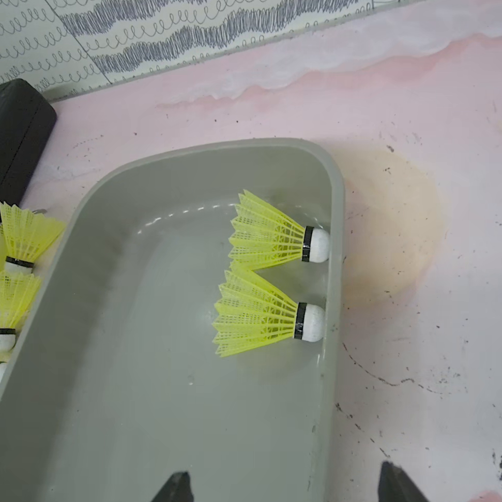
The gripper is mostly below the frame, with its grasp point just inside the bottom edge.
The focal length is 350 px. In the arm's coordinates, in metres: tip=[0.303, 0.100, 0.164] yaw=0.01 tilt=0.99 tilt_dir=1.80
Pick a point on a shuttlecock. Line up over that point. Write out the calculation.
Shuttlecock: pixel (271, 241)
Where the gripper would land: (354, 490)
Offset right in the image ≈ -0.043 m
Offset up in the image ≈ 0.155 m
Image right, in the arm's axes = (cos(yaw), sin(yaw)) = (cos(0.01), sin(0.01)) = (1.000, 0.010)
Image up, in the arm's axes = (-sin(yaw), cos(yaw)) = (-0.010, 1.000)
Move = offset right · image right + offset up · image up = -0.043 · (1.000, 0.010) + 0.155 · (-0.010, 1.000) = (-0.045, 0.155) m
Target = tip + move = (0.303, 0.100) + (-0.045, 0.155) = (0.258, 0.255) m
Length of the move = √((-0.045)² + 0.155²) = 0.161 m
Lined up to begin with (within 0.02 m)? 0.161 ≥ 0.02, so no
